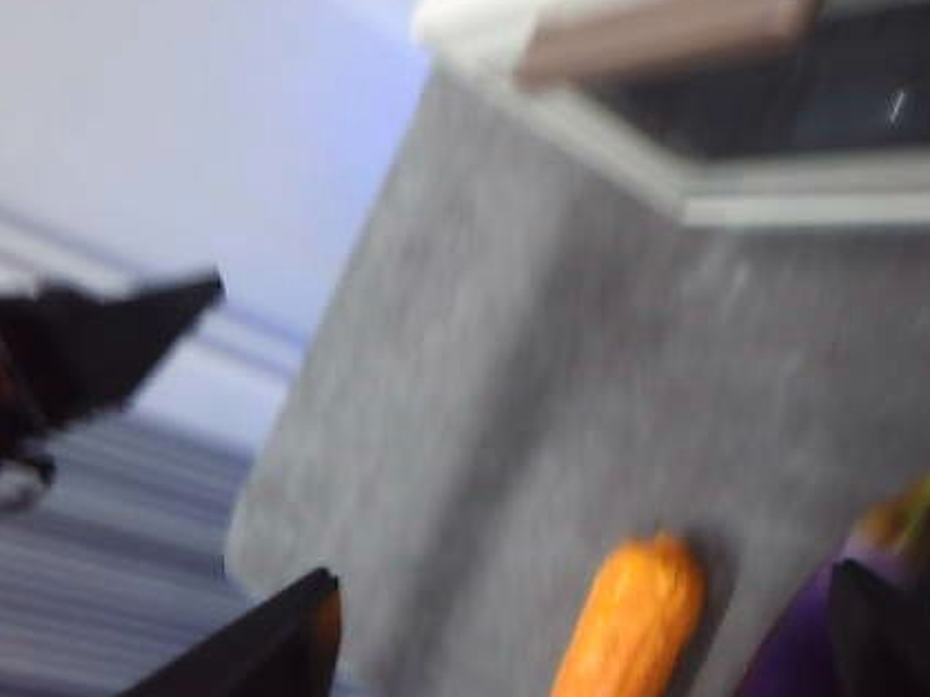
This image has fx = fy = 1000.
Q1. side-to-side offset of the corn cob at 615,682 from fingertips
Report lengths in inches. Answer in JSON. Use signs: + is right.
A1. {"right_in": 0.5}

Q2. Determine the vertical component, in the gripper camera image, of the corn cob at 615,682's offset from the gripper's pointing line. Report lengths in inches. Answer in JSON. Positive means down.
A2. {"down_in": 8.2}

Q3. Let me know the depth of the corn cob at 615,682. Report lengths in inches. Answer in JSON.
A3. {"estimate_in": 16.6}

